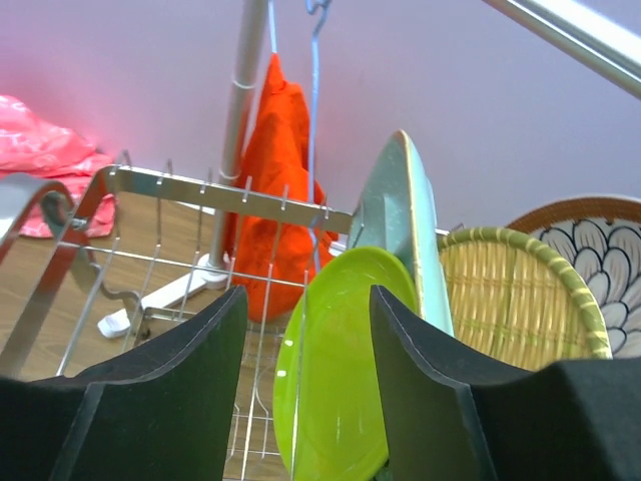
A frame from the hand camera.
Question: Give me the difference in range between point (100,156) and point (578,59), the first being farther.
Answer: About 513 mm further away.

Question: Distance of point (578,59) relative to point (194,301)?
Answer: I get 581 mm.

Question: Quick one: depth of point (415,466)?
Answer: The depth is 79 mm.

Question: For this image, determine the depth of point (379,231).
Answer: 265 mm, roughly.

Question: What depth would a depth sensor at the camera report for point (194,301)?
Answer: It's about 630 mm away.

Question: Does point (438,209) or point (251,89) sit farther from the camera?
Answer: I think point (438,209).

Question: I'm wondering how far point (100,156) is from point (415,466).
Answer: approx 777 mm

